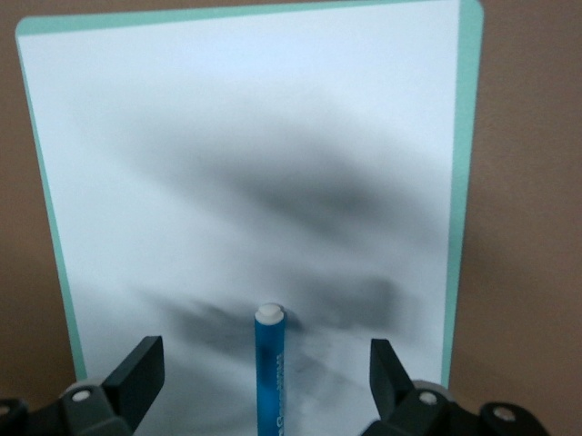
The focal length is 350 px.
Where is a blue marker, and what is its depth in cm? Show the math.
Pixel: (269, 317)
Endpoints: (256, 370), (283, 370)
Size in the image = 283 - 256 = 27 px
True size: about 1.4 cm
Distance from the camera = focal length * true size / size in the image = 350 * 1.4 / 27 = 18.1 cm
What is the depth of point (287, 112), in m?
0.17
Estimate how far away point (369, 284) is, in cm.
18.6
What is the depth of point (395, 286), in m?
0.18
